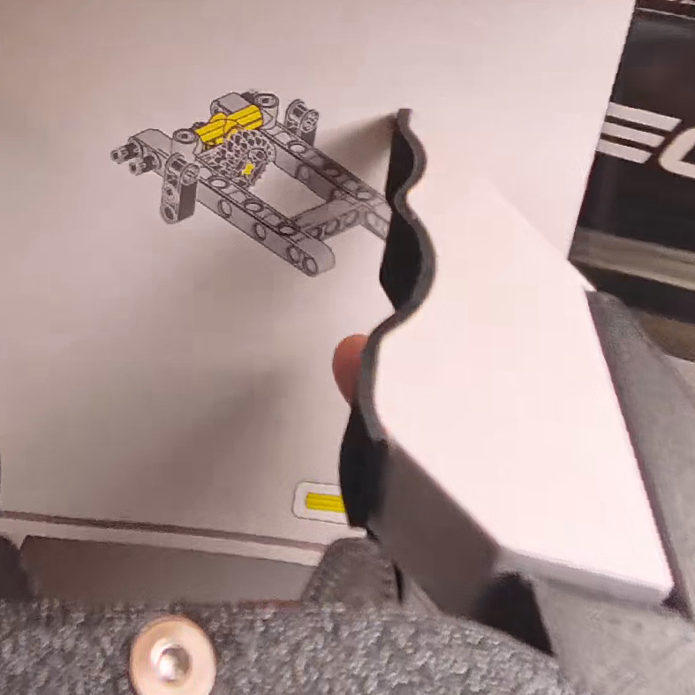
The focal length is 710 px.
Estimate how far from the lens the surface at 260,62 is.
130 mm
Estimate how far from the lens the surface at 546,434 is.
81 mm
Estimate how far from the lens the surface at 255,164 is.
140 mm
Estimate how far from the lens the surface at 51,330 is.
152 mm
Estimate how far from the lens the surface at 554,75 is.
139 mm
